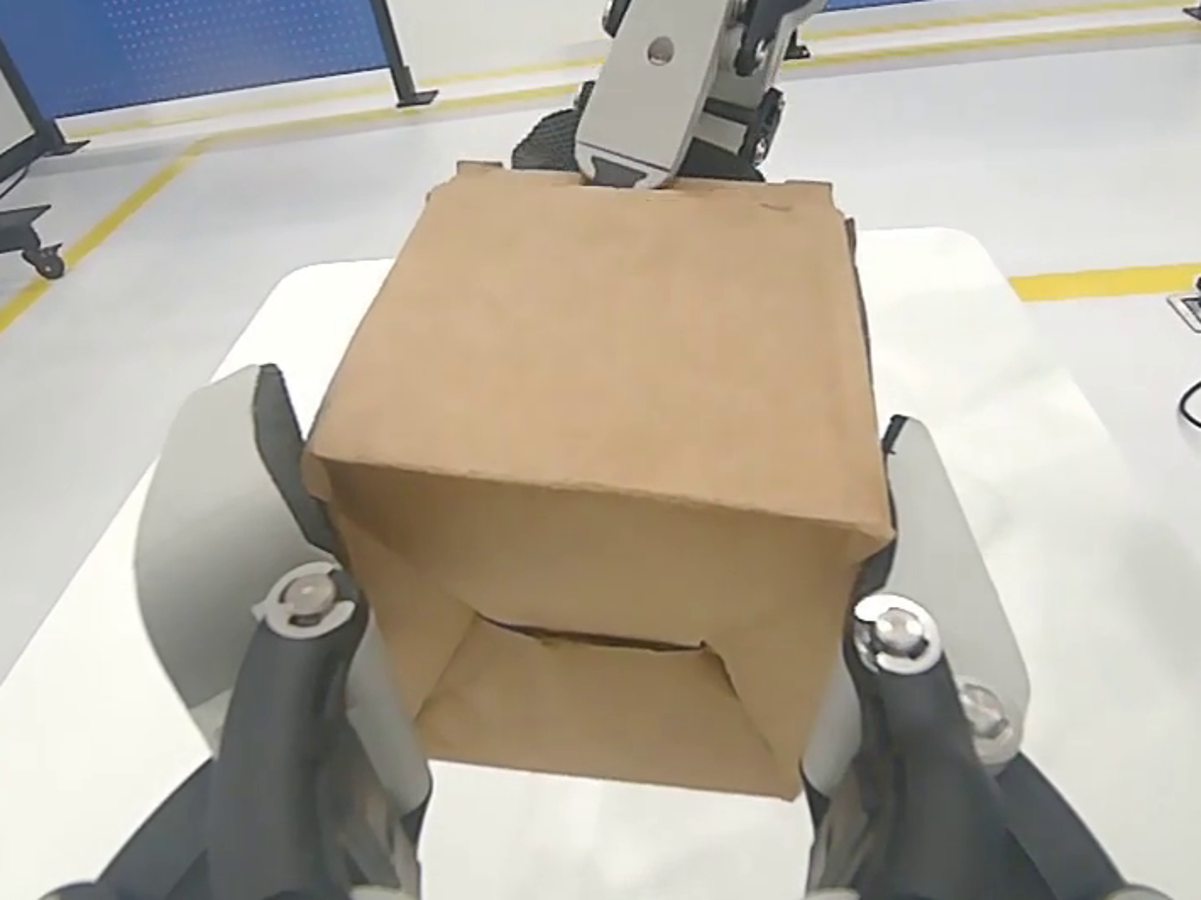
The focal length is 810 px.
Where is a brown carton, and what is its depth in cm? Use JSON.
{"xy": [609, 367], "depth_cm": 12.2}
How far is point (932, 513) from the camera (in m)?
0.111
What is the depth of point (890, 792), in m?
0.078
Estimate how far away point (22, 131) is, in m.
3.097
